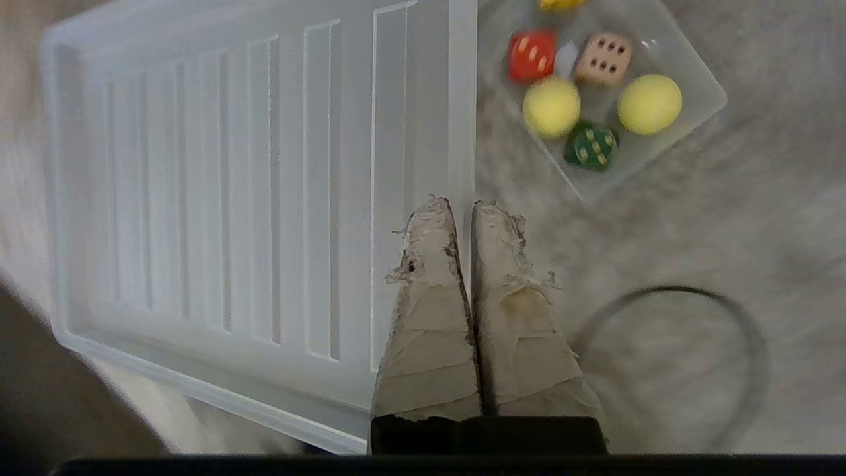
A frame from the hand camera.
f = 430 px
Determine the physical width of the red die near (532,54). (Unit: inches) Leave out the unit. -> 2.1
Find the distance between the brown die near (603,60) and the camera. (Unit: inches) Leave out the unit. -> 18.7
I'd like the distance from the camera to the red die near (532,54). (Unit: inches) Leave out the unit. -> 19.2
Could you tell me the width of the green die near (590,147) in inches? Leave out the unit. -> 2.2
